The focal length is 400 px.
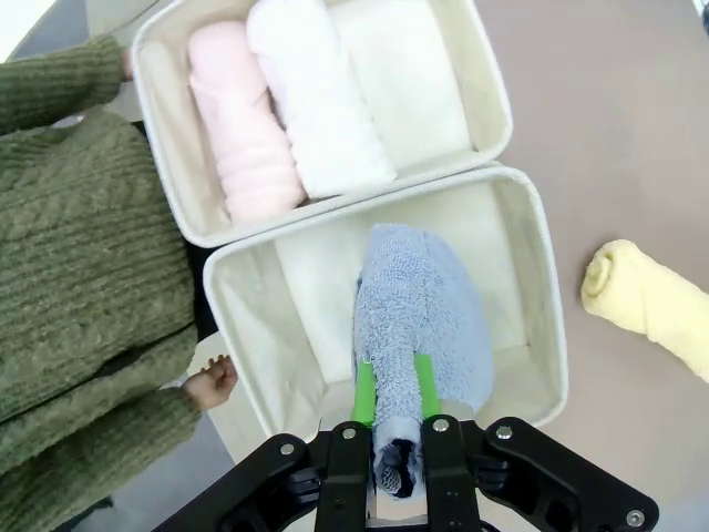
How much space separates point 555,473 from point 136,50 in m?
0.41

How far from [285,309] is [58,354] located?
0.819ft

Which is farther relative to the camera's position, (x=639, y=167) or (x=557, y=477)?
(x=639, y=167)

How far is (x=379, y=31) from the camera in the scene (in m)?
0.37

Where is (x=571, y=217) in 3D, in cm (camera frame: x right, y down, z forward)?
(23.4, -5.6, 38.4)

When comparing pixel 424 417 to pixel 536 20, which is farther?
pixel 536 20

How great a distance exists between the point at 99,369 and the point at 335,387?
0.28 m

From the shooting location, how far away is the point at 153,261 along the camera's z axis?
1.341 ft

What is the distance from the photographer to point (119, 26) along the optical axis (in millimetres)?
1345

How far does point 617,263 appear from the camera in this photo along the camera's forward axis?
1.082 ft

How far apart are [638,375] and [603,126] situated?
30.8 centimetres

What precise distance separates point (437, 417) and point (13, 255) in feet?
1.19

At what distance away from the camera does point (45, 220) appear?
0.973 feet

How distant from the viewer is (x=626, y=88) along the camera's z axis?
33.1 centimetres

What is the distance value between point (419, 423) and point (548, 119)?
14.58 inches

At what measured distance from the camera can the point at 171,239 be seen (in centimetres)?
43.3

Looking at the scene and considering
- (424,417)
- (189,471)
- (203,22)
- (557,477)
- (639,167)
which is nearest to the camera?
(557,477)

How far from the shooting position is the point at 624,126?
344 millimetres

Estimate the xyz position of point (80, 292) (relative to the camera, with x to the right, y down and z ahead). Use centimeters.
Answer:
(-26.3, 2.1, 32.6)

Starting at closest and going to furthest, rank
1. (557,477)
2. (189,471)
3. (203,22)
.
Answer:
1. (557,477)
2. (203,22)
3. (189,471)

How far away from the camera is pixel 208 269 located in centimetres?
33.6

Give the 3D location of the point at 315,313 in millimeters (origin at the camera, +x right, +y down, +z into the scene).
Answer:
(-43, 51, 468)

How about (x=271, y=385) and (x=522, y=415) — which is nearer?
(x=522, y=415)
